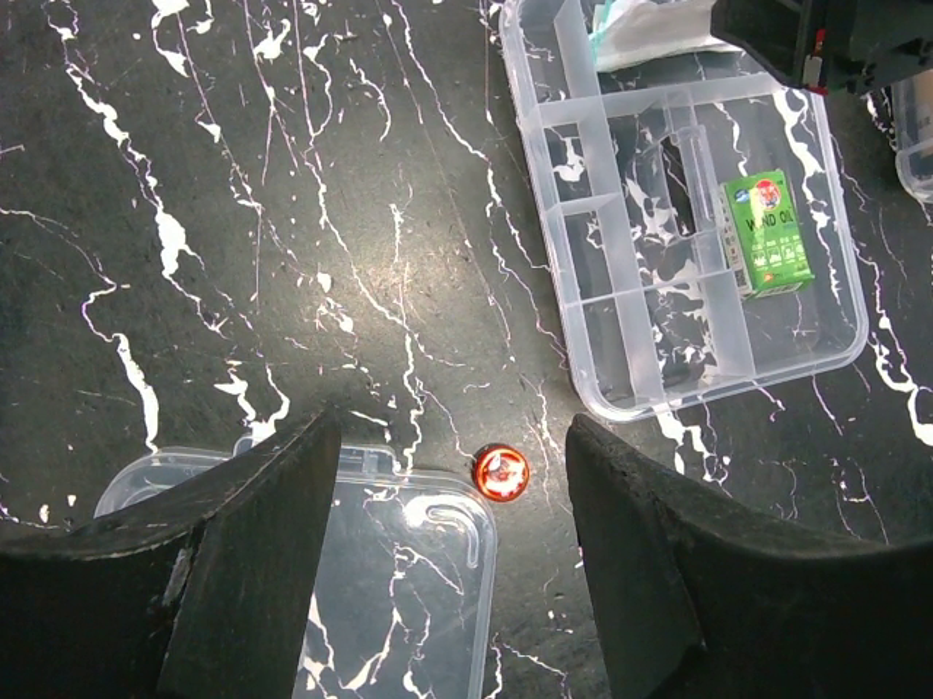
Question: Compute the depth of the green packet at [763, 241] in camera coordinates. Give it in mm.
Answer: 274 millimetres

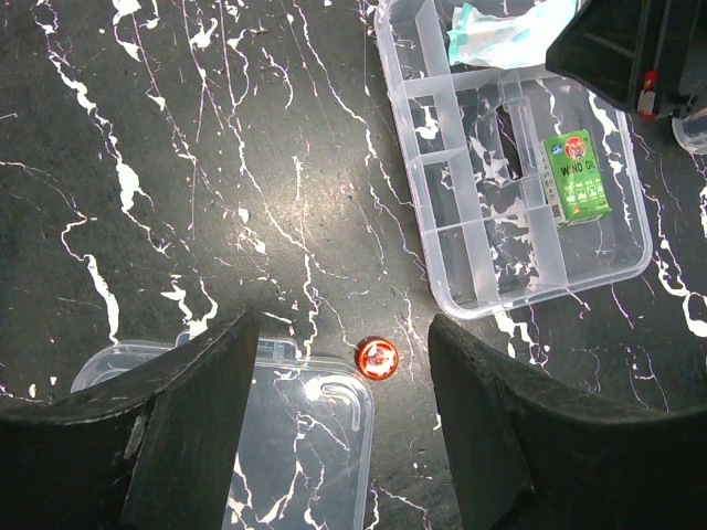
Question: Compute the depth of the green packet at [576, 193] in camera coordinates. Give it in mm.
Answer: 276 millimetres

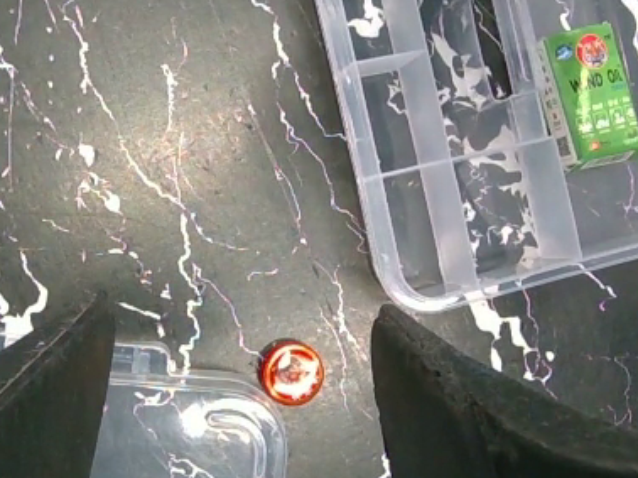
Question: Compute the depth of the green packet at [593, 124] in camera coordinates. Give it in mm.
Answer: 278 millimetres

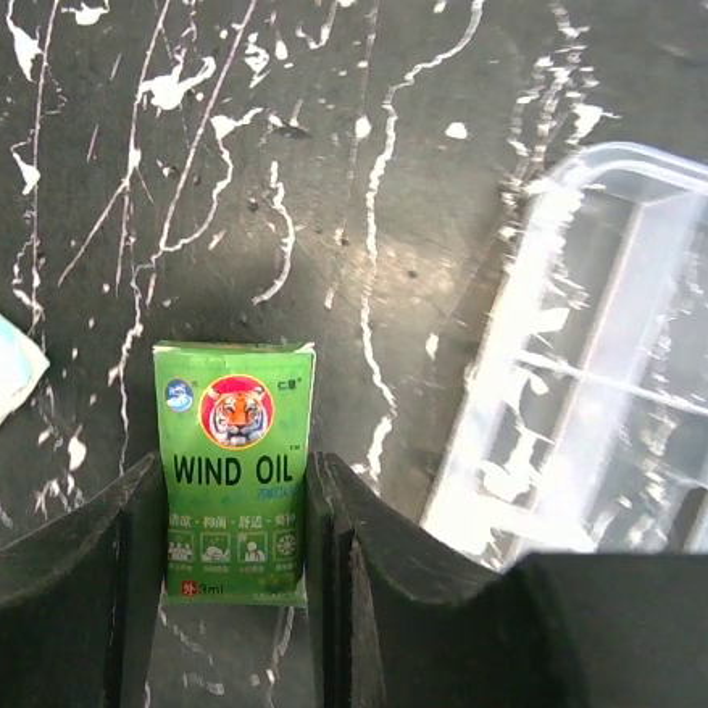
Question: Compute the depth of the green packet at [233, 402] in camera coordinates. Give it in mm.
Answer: 126 millimetres

